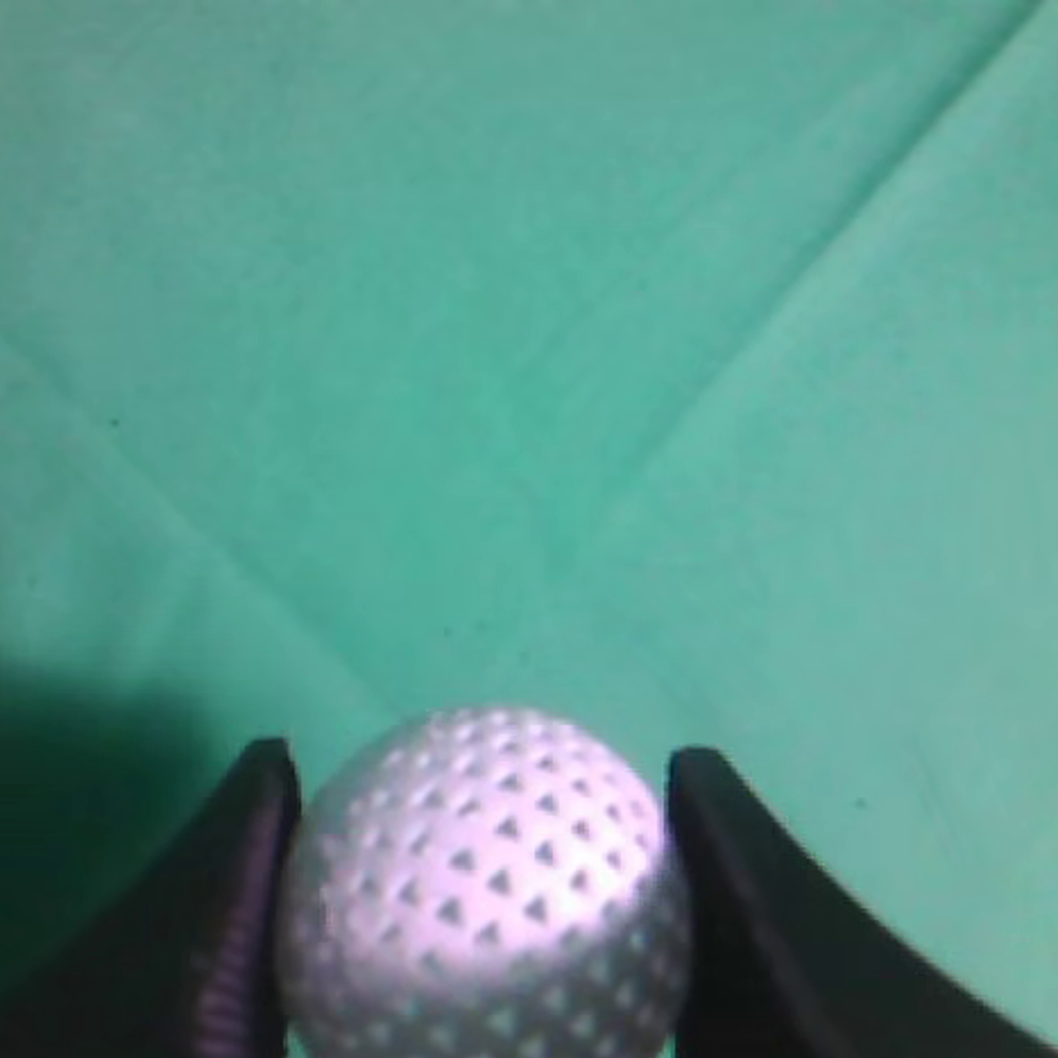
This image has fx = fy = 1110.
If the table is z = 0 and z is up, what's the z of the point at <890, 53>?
~0 cm
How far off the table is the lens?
~23 cm
